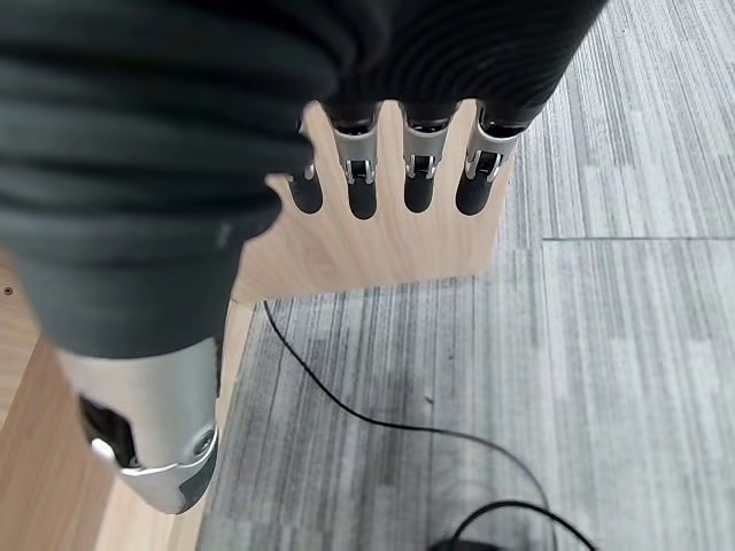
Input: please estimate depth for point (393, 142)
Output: ~12.4 in.
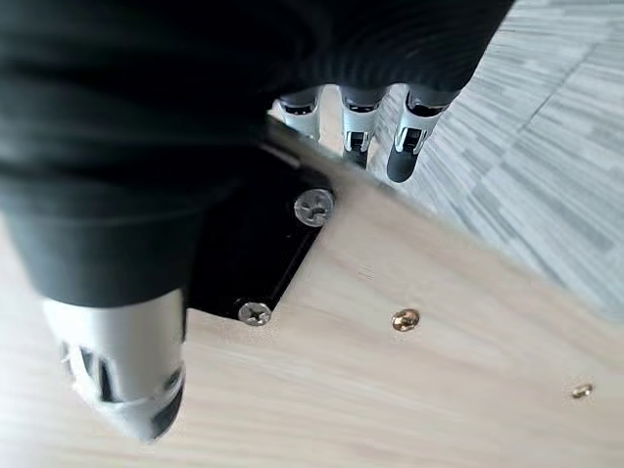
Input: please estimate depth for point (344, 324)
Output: ~4.4 in.
